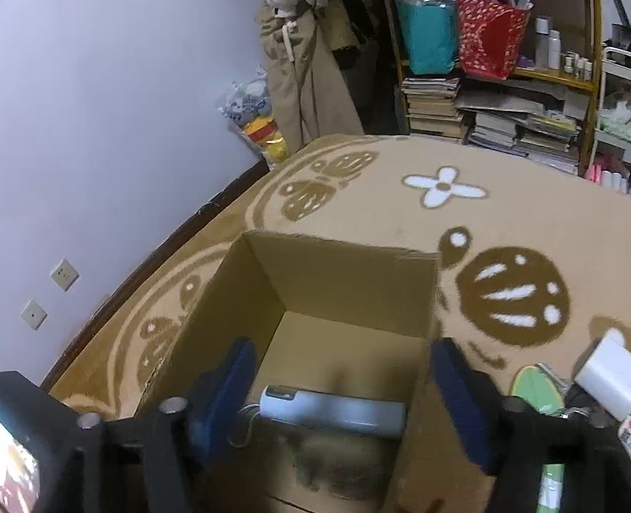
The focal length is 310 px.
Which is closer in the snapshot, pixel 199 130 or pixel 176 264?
pixel 176 264

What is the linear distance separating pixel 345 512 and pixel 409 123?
1.14 m

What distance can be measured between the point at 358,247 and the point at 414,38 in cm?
91.2

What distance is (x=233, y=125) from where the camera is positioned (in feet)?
3.78

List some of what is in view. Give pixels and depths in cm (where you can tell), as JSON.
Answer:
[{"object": "open cardboard box", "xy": [345, 274], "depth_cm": 21.9}, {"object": "crowded shelf", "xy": [497, 76], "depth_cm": 68.0}, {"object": "white block", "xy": [614, 376]}, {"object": "wall", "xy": [66, 101]}]

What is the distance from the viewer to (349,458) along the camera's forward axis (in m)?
0.20

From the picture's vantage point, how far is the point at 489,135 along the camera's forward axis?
906mm

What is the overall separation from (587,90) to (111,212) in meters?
1.61

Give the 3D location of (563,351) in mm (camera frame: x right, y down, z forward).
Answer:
(208, 81, 195)

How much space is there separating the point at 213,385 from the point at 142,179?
113.0cm

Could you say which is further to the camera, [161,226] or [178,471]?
[161,226]

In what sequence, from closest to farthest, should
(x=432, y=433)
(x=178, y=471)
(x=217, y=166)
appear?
(x=178, y=471)
(x=432, y=433)
(x=217, y=166)

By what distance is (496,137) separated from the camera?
89.5 centimetres

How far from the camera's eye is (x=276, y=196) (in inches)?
19.08

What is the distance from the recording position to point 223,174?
4.046ft

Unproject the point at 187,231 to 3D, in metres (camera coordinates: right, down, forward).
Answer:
(-0.518, -0.099, 1.188)

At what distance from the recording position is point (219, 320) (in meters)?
0.21

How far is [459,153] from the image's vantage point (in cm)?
42.9
